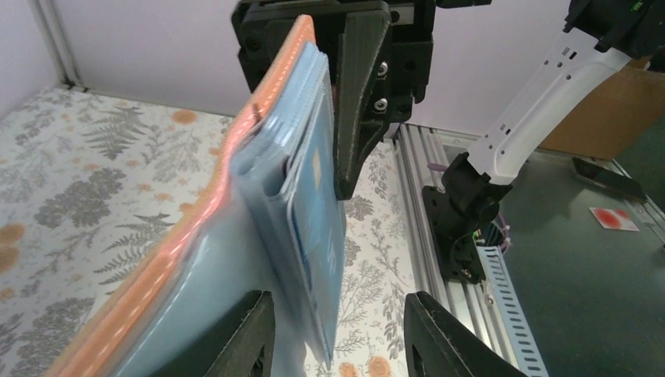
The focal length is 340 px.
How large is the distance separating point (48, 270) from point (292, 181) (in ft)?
1.606

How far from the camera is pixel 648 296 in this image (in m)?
0.573

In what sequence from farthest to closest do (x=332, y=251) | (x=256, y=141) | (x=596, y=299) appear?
(x=596, y=299) → (x=332, y=251) → (x=256, y=141)

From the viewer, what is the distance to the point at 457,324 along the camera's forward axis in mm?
71

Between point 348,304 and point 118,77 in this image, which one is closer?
point 348,304

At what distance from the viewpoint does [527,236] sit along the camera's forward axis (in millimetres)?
617

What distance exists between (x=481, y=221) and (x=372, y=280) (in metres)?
0.186

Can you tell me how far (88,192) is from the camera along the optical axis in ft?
1.655

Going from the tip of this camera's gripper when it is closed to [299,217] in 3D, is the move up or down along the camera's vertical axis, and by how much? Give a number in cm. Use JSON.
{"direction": "up", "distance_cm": 2.7}

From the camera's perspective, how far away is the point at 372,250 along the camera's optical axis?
0.534 m

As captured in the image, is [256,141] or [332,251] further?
[332,251]

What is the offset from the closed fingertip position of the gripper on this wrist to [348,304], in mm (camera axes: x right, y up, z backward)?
(18, -124, -366)

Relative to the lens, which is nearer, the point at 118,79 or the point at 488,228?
the point at 488,228

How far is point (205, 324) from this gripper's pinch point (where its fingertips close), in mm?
39

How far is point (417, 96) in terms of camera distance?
0.196 m

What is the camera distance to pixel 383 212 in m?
0.598

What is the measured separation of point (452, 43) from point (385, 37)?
61.8cm

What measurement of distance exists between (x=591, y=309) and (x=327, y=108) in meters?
0.623

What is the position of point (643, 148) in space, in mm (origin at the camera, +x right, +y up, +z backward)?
(820, 104, -889)

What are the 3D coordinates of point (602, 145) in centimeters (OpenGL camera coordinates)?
(66.6, 10.3, -83.2)

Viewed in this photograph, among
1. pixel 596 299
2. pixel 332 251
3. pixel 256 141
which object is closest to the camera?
pixel 256 141

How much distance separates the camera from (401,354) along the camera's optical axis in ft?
1.405

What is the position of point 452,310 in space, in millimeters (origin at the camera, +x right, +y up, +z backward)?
(170, -176, -485)

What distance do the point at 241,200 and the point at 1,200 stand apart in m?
0.590

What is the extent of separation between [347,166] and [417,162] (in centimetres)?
61.2

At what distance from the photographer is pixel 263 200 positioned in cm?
7.8

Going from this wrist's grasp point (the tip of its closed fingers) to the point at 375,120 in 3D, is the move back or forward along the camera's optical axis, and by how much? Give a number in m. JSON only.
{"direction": "forward", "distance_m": 0.086}
